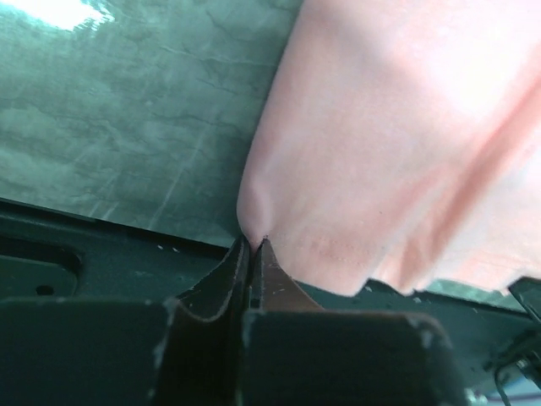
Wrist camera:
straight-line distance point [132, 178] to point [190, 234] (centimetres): 3.7
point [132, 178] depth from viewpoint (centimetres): 12.2
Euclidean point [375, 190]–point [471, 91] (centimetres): 5.5
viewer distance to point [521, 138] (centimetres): 14.8
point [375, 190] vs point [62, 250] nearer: point [62, 250]
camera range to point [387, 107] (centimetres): 13.0
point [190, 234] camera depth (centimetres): 14.5
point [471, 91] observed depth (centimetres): 13.4
